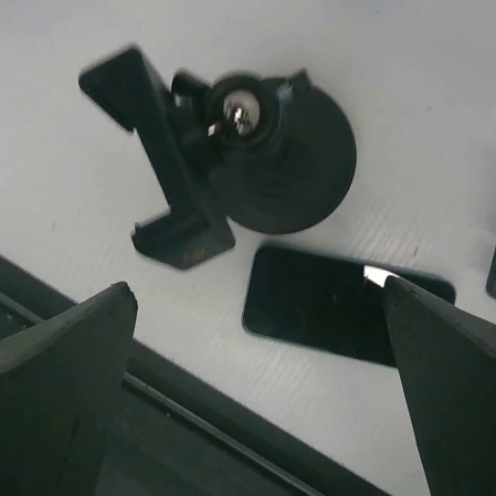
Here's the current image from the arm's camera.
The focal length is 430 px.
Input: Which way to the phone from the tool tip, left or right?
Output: right
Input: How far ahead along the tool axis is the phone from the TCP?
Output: 83 millimetres
